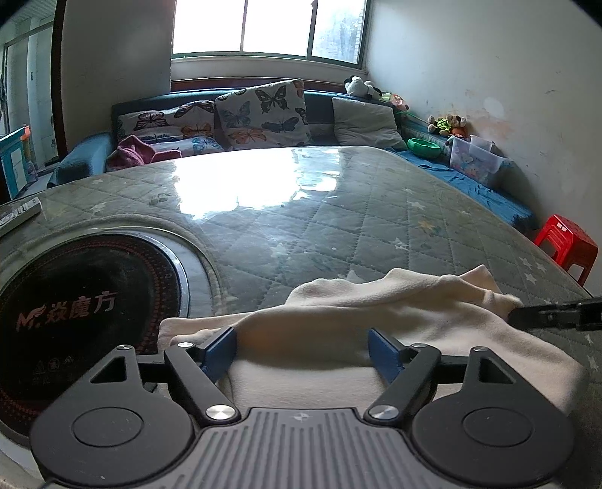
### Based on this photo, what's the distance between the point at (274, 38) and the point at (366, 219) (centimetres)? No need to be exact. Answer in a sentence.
A straight line from the point at (274, 38) to the point at (366, 219) would be 278 cm long.

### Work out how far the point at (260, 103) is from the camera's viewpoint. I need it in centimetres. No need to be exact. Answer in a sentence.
The range from the camera to the point at (260, 103) is 157 cm.

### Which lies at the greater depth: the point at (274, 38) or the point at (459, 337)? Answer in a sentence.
In terms of distance to the camera, between the point at (274, 38) and the point at (459, 337) the larger belongs to the point at (274, 38).

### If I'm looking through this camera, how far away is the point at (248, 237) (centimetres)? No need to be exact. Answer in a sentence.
The distance between the lens and the point at (248, 237) is 26 cm.

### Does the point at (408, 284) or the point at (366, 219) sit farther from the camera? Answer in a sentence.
Looking at the point at (408, 284) and the point at (366, 219), the one further back is the point at (366, 219).

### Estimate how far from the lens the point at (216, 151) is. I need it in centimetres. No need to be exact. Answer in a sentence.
The depth of the point at (216, 151) is 142 cm.

